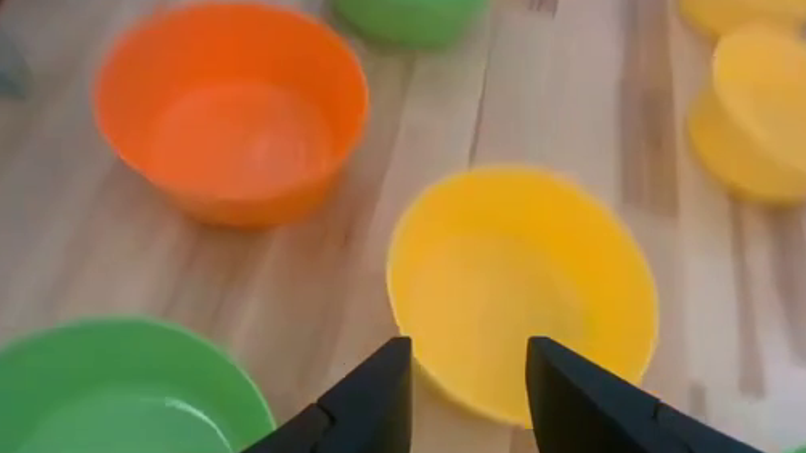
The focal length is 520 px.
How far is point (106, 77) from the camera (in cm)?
23.2
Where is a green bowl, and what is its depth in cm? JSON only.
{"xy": [407, 12], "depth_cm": 30.5}
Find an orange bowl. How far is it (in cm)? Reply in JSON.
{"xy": [232, 92], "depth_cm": 29.0}
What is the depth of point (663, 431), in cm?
6.6
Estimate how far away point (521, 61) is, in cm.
35.5
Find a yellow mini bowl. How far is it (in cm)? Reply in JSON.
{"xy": [792, 122], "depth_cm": 35.5}
